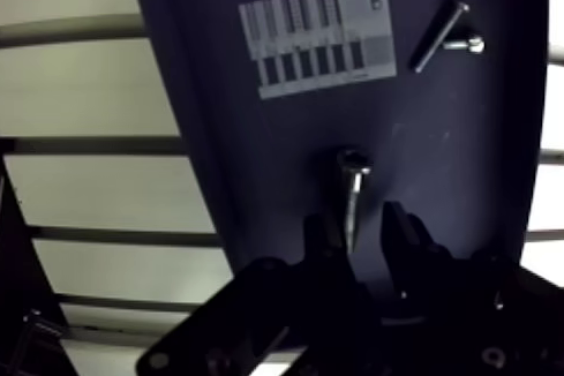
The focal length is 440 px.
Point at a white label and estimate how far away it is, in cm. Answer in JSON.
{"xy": [316, 38], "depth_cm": 14.7}
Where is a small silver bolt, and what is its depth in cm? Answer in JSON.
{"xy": [467, 45], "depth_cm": 14.3}
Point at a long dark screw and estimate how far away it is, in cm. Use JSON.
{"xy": [440, 36], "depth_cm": 14.3}
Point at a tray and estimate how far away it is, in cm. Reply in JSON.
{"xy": [467, 153], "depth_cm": 17.5}
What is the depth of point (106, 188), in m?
0.19
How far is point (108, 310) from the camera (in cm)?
23.2
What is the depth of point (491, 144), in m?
0.17
